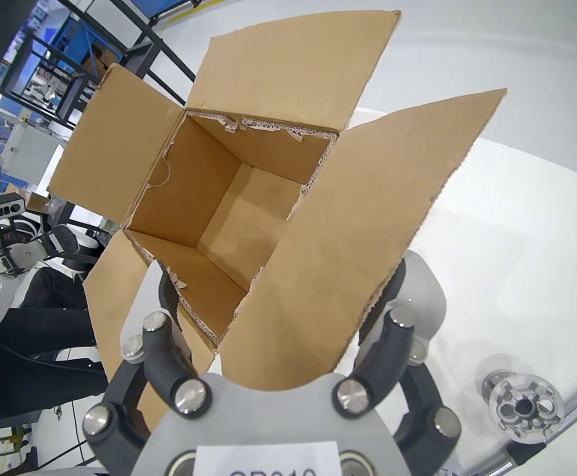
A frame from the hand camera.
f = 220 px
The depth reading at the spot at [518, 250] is 23.0 cm.
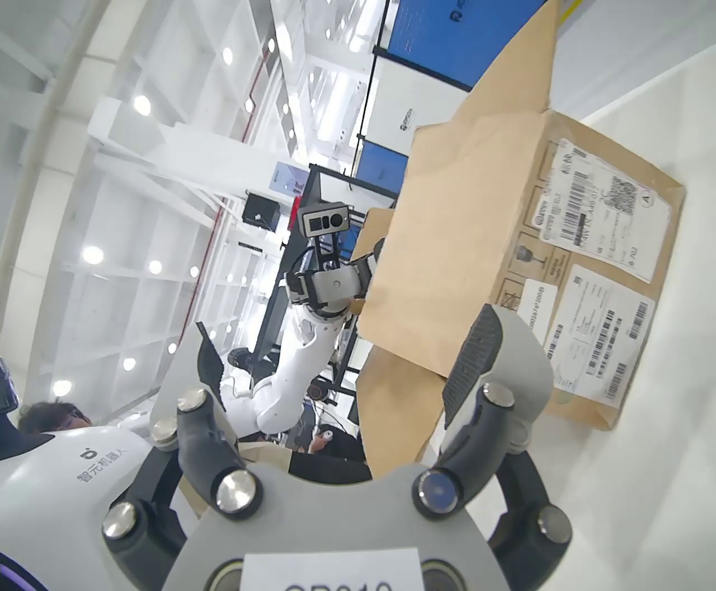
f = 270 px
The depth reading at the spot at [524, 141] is 21.8 cm.
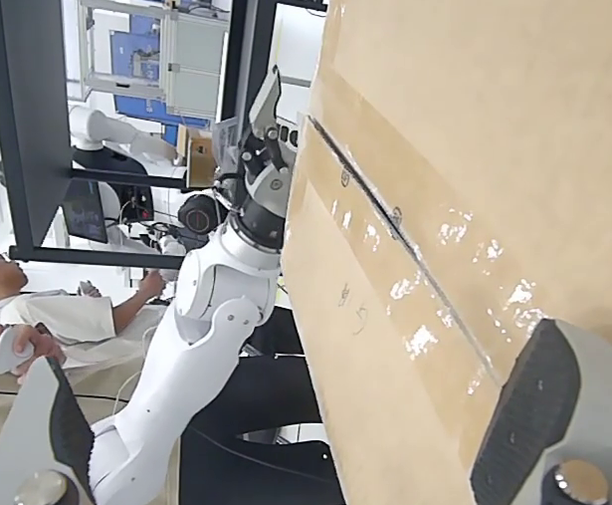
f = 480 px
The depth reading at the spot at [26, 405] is 9.5 cm.
